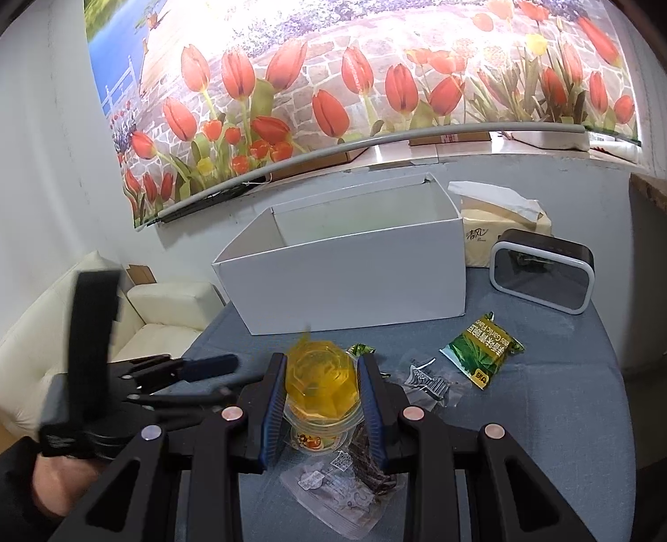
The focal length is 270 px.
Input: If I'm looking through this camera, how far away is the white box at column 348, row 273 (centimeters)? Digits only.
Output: 28.3
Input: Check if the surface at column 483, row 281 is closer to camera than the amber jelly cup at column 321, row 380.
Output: No
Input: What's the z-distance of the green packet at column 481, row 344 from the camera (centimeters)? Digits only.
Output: 22.7
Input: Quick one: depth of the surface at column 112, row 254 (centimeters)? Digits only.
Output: 107.7
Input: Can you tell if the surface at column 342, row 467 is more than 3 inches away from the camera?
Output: Yes
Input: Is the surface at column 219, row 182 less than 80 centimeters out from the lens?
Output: Yes
